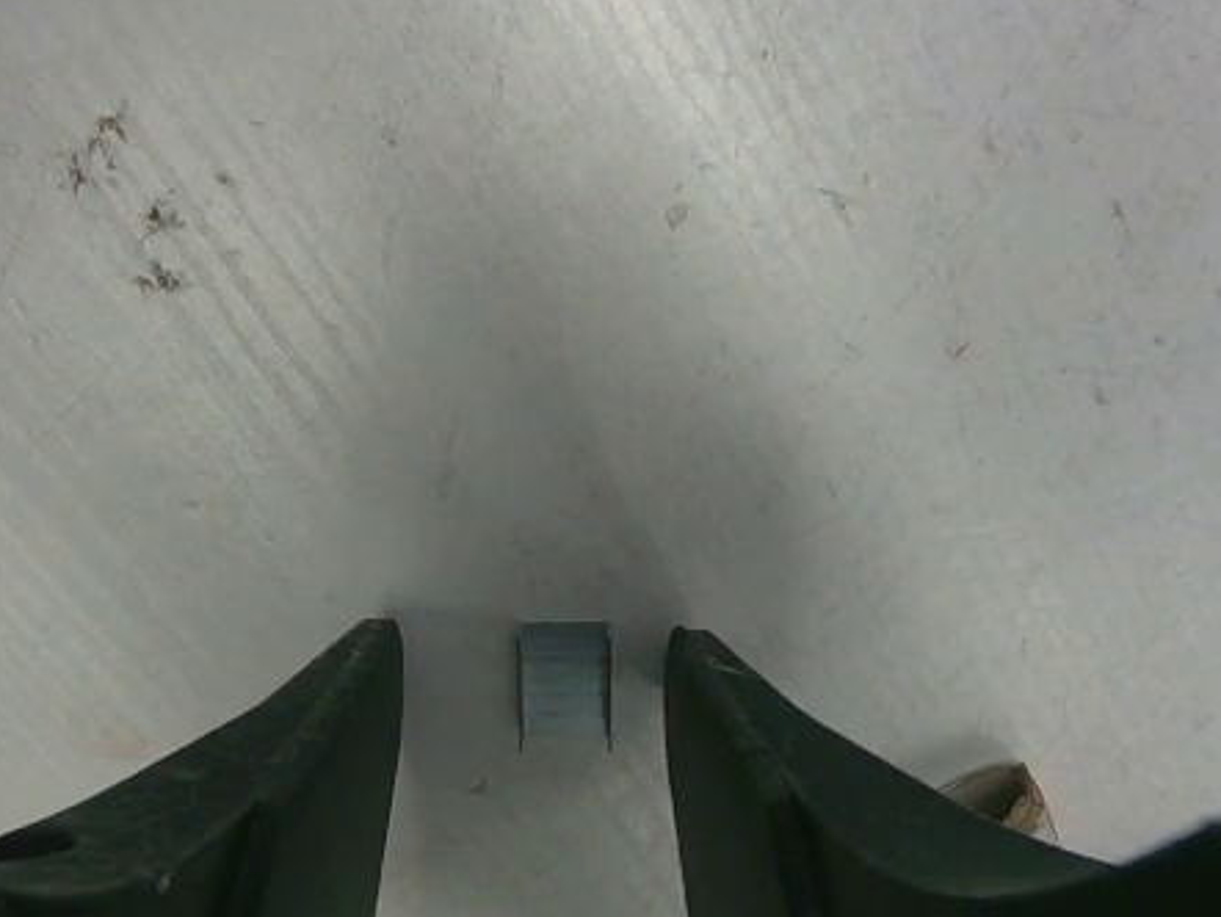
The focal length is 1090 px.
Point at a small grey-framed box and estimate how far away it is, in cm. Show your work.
Pixel: (562, 655)
Opposite edges: (517, 684), (609, 684)
Apparent size = 609 - 517 = 92 px
Real size ~ 1.2 cm
Depth = focal length * real size / apparent size = 1090 * 1.2 / 92 = 14.2 cm
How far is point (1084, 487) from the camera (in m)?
0.141
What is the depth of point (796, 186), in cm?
13.2
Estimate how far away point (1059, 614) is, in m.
0.145
